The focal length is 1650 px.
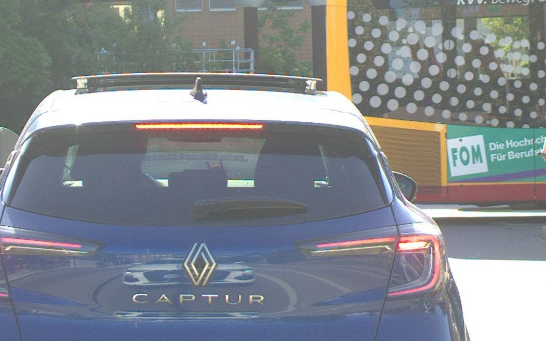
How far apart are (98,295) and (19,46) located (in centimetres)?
4904

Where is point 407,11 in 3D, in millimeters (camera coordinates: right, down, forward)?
(1782, -2087, 21844)

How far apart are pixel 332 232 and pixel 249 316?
362 millimetres

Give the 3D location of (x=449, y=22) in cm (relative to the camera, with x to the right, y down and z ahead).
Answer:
(234, -195, 2182)

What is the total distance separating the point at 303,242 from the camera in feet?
16.3

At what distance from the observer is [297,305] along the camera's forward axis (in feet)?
16.0

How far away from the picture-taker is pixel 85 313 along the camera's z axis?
4890 mm

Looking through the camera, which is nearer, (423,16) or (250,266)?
(250,266)

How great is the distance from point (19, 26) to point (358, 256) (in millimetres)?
50374

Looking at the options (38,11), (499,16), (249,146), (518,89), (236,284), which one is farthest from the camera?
(38,11)

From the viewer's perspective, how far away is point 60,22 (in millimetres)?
61865

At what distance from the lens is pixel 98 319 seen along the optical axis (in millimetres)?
4877

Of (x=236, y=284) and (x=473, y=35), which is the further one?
(x=473, y=35)

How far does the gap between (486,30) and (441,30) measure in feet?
1.74

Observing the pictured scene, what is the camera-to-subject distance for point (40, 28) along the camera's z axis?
60859mm

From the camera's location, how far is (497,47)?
19.3 metres

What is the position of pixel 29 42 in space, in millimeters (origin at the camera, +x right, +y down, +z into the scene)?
(-7973, -4168, 53825)

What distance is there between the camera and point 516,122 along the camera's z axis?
62.4 ft

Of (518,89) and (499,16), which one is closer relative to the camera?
(518,89)

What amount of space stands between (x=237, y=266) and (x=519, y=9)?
14.8 m

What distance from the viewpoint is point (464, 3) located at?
19381mm

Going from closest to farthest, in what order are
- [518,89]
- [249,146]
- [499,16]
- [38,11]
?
[249,146]
[518,89]
[499,16]
[38,11]

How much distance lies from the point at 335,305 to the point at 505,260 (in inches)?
423
